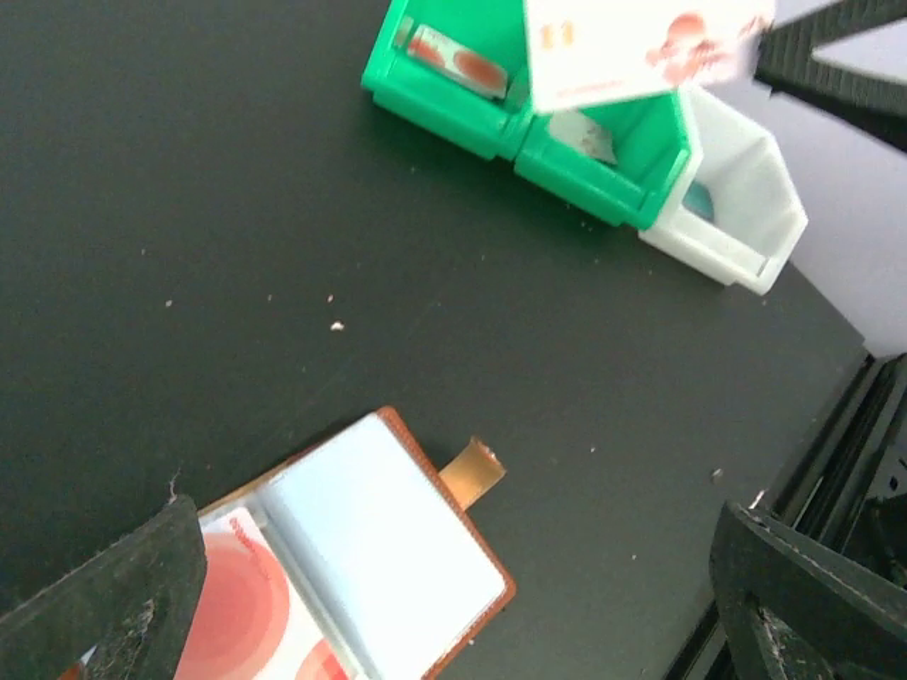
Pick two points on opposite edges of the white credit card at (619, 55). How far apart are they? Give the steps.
Actual size ~ 7.9 cm
Endpoints: (529, 55), (753, 55)
Apparent size = 753 - 529 = 224 px
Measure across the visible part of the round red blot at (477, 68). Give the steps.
Actual size ~ 5.2 cm
Endpoints: (454, 55), (505, 85)
Apparent size = sqrt((505 - 454)**2 + (85 - 55)**2) = 59 px
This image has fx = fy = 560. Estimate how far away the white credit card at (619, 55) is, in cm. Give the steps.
Distance = focal length * actual size / apparent size = 560 * 7.9 / 224 = 19.8 cm
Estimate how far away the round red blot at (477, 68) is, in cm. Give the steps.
Distance = focal length * actual size / apparent size = 560 * 5.2 / 59 = 49.4 cm
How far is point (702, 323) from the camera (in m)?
0.437
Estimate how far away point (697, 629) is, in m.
0.285
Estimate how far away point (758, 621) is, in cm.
8.1
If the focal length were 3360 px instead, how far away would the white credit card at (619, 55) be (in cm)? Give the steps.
Distance = focal length * actual size / apparent size = 3360 * 7.9 / 224 = 118.5 cm
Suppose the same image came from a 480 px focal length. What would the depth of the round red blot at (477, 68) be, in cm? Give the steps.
Distance = focal length * actual size / apparent size = 480 * 5.2 / 59 = 42.3 cm
